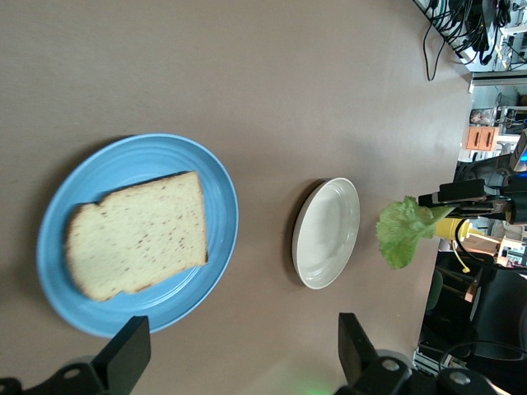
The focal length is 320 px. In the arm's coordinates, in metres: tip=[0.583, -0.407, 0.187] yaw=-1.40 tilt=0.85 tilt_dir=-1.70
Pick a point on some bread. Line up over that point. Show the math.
Bread: at (128, 242)
Where the gripper would land: (107, 232)
Error right in the picture ≈ 0.017 m
Error up in the picture ≈ -0.015 m
Picture right, in the arm's axes = (cos(yaw), sin(yaw)) = (cos(-1.40), sin(-1.40)) = (0.170, -0.985)
Picture up, in the arm's axes = (-sin(yaw), cos(yaw)) = (0.985, 0.170)
Move = error right × picture right + error up × picture up = 0.017 × (0.170, -0.985) + (-0.015) × (0.985, 0.170) = (-0.012, -0.019) m
Goal = tip + move = (0.583, -0.407) + (-0.012, -0.019) = (0.571, -0.426) m
Distance to move = √((-0.012)² + (-0.019)²) = 0.022 m
Lined up before the move (within 0.02 m)? 0.022 ≥ 0.02, so no
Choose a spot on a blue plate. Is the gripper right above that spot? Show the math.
Blue plate: at (136, 160)
Where the gripper would land: (107, 232)
Error right in the picture ≈ 0.039 m
Error up in the picture ≈ 0.057 m
Picture right, in the arm's axes = (cos(yaw), sin(yaw)) = (cos(-1.40), sin(-1.40)) = (0.170, -0.985)
Picture up, in the arm's axes = (-sin(yaw), cos(yaw)) = (0.985, 0.170)
Move = error right × picture right + error up × picture up = 0.039 × (0.170, -0.985) + 0.057 × (0.985, 0.170) = (0.063, -0.029) m
Goal = tip + move = (0.583, -0.407) + (0.063, -0.029) = (0.646, -0.436) m
Distance to move = √(0.063² + (-0.029)²) = 0.069 m
Lined up (within 0.02 m)? 0.069 ≥ 0.02, so no
